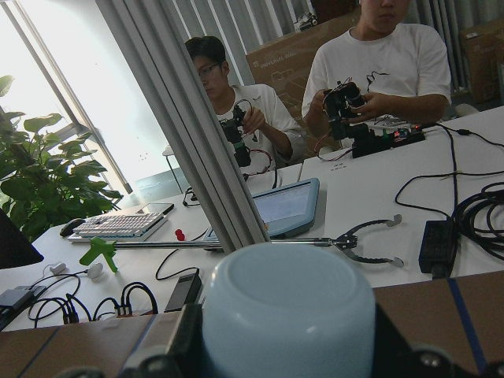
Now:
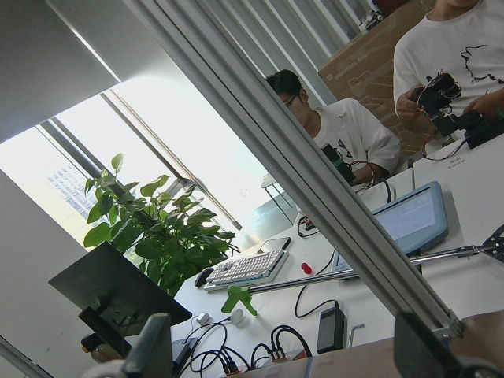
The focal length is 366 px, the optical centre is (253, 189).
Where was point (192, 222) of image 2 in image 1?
[77, 172]
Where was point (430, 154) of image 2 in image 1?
[320, 155]
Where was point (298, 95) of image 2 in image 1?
[220, 66]
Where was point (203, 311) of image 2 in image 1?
[60, 260]
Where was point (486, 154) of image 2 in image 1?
[363, 165]
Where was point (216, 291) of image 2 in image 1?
[81, 243]
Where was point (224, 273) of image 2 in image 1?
[94, 226]
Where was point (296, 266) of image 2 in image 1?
[171, 232]
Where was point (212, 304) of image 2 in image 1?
[72, 255]
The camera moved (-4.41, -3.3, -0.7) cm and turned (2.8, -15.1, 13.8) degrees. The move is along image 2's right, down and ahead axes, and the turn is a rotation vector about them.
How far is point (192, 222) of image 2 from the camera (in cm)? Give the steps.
In image 1: (77, 172)
Lens distortion: small
With the camera's turn undone = (77, 172) rotated by (-2.8, 15.1, -13.8) degrees = (187, 218)
Disparity in x = 187 - 192 = -5 px, too small to triangulate
Estimated depth ≈ 316.0 cm
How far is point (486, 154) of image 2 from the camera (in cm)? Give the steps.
In image 1: (363, 165)
Lens distortion: small
With the camera's turn undone = (363, 165) rotated by (-2.8, 15.1, -13.8) degrees = (470, 140)
Disparity in x = 470 - 486 = -16 px
Pixels from centre = 470 - 253 = 217 px
Depth = (focal length × move right - pixels from centre × move ahead) / disparity = (366 × (-4.41) - 217 × (-0.7)) / (-16) = (-1614.06 - (-151.9)) / (-16) = -1462.16 / (-16) = 91.4 cm
